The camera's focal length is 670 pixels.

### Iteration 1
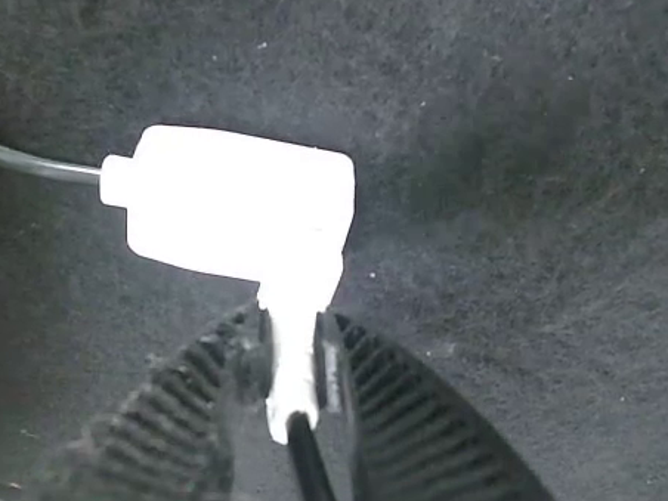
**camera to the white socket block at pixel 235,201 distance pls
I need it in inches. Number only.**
5.7

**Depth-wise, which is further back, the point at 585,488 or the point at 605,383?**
point at 585,488

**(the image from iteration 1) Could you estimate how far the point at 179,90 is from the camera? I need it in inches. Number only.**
5.7

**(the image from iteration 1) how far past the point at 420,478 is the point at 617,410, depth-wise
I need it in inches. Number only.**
4.5


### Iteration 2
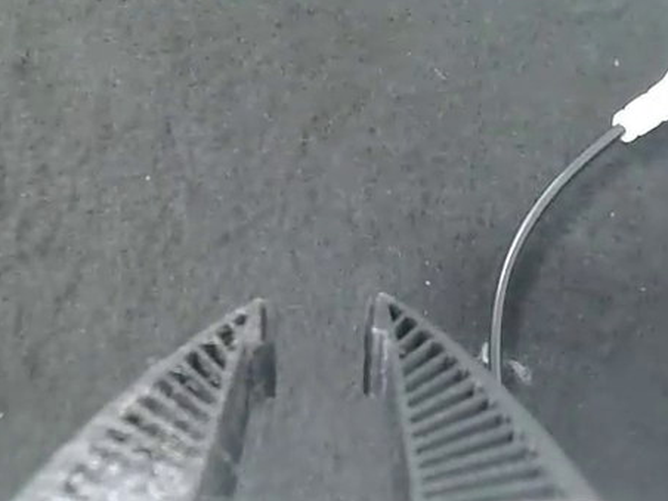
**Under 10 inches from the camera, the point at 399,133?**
yes

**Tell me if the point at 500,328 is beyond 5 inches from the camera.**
yes

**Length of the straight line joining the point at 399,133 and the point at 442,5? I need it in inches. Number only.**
1.7


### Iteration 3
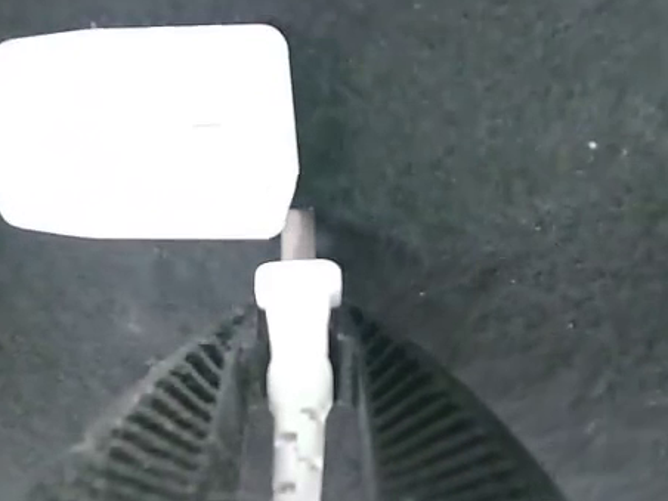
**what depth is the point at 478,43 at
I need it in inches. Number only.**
4.0

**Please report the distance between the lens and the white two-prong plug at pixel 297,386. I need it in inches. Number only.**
4.7

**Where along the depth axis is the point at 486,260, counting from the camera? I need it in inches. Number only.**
4.9


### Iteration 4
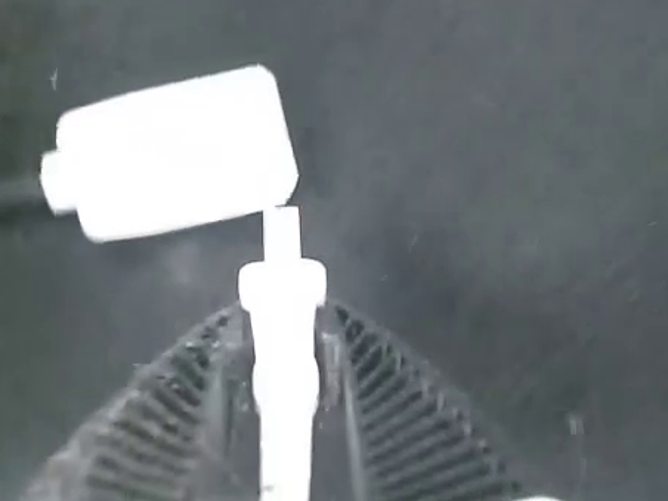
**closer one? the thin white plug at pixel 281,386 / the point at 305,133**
thin white plug at pixel 281,386

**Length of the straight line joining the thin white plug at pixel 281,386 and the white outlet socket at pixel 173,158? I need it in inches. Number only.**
2.3

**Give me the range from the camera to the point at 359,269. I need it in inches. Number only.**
6.7

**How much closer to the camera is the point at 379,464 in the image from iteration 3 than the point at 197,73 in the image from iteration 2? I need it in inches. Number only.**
4.4

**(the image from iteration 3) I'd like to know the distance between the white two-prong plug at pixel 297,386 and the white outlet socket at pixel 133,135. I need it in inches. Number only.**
2.1

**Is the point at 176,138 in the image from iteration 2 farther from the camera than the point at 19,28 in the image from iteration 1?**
yes

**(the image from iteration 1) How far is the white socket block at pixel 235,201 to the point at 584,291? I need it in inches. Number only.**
3.7

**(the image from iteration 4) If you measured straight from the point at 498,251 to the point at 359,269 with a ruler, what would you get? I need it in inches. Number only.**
1.4

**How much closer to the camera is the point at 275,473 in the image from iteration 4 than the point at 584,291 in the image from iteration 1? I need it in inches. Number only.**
2.2

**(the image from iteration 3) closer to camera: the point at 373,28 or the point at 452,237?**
point at 373,28

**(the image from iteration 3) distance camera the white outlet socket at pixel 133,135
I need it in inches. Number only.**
3.8

